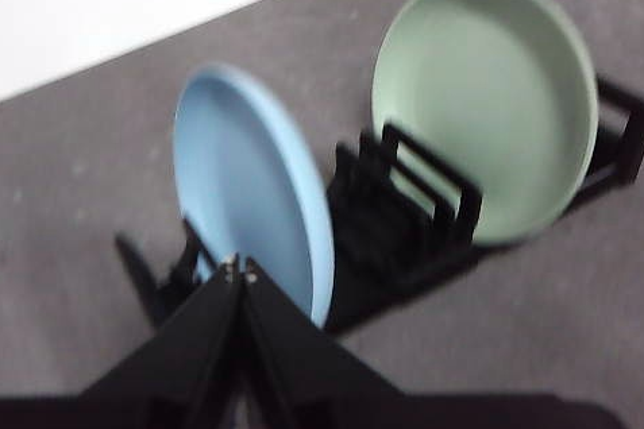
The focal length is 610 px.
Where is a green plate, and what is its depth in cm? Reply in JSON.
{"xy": [482, 72], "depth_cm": 47.9}
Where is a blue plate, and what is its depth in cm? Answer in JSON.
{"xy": [249, 184], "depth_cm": 43.7}
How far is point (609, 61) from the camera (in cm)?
61.4
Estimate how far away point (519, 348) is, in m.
0.413
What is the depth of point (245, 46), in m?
0.787
